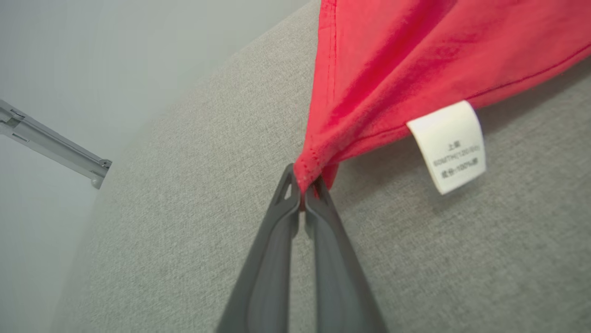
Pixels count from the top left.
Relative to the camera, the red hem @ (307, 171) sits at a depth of 9.7 centimetres.
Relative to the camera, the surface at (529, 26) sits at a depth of 10.3 centimetres.
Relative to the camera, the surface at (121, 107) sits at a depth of 70.6 centimetres.
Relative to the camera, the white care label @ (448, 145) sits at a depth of 8.8 centimetres.
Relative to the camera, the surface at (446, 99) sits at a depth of 9.6 centimetres.
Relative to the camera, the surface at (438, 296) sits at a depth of 9.2 centimetres.
